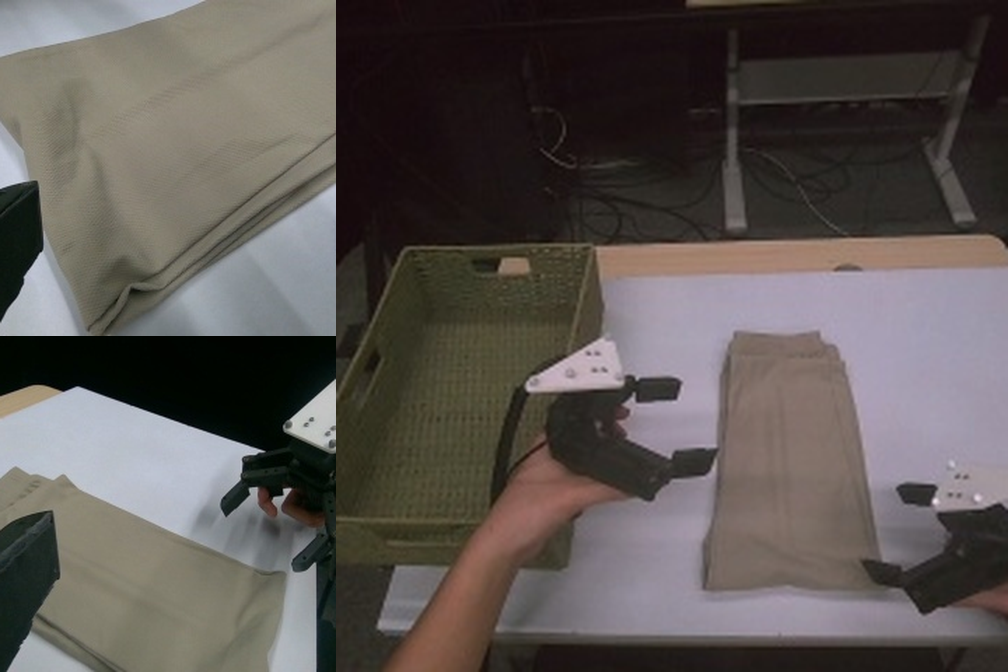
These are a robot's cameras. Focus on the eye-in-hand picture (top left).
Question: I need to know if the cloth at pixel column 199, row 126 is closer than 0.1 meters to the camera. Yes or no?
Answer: no

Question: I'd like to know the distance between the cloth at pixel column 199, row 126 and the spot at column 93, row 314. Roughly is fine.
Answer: 0.10 meters

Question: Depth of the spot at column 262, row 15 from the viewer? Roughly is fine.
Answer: 0.22 meters

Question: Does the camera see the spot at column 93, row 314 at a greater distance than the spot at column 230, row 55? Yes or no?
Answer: no

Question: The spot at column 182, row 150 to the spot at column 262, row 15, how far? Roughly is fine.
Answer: 0.13 meters

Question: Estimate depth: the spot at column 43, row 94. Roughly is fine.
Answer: 0.17 meters

